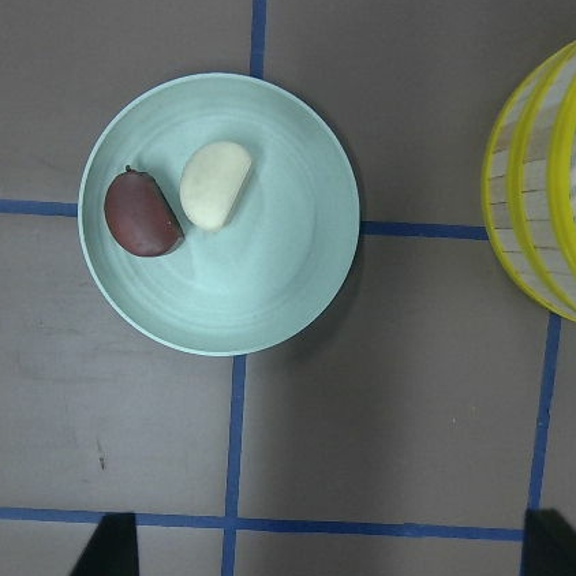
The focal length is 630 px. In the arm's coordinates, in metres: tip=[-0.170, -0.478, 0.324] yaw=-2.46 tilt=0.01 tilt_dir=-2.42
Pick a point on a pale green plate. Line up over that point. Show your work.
Pale green plate: at (240, 287)
Where the gripper would land: (288, 335)
Error right in the picture: about -0.036 m
Error up in the picture: about 0.034 m
Picture right, in the arm's axes = (cos(yaw), sin(yaw)) = (cos(-2.46), sin(-2.46)) = (-0.777, -0.630)
Picture up, in the arm's axes = (-sin(yaw), cos(yaw)) = (0.630, -0.777)
Move = error right * picture right + error up * picture up = -0.036 * (-0.777, -0.630) + 0.034 * (0.630, -0.777) = (0.049, -0.004) m
Target = tip + move = (-0.170, -0.478) + (0.049, -0.004) = (-0.121, -0.482) m
Distance to move = sqrt(0.049^2 + (-0.004)^2) = 0.049 m
Lined up to begin with (within 0.02 m)? 0.049 >= 0.02, so no
